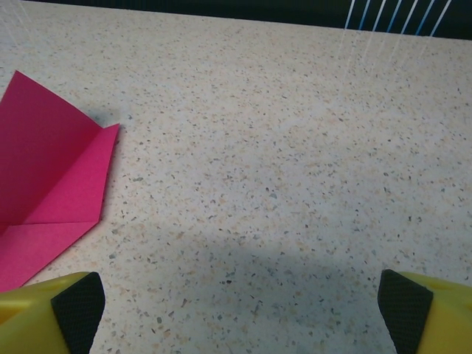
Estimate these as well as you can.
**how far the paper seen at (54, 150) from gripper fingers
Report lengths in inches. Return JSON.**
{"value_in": 7.4}

